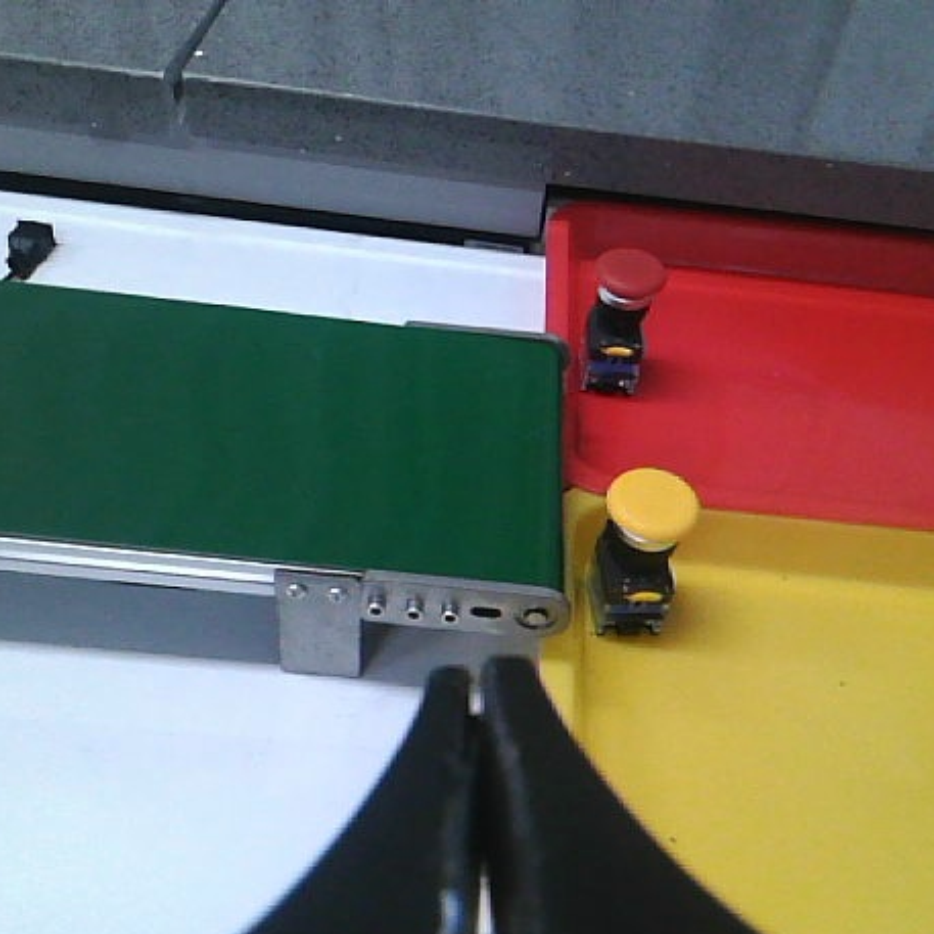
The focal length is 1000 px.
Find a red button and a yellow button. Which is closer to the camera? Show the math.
Red button: at (632, 274), depth ~ 51.7 cm
Yellow button: at (650, 501), depth ~ 40.9 cm
Depths: 40.9 < 51.7
Closer to the camera: yellow button
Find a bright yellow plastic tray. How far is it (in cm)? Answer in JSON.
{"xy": [873, 726], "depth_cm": 43.1}
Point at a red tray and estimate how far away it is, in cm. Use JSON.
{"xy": [841, 372], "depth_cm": 59.2}
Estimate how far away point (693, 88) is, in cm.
62.6
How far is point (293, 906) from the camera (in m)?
0.069
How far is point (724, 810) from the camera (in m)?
0.399
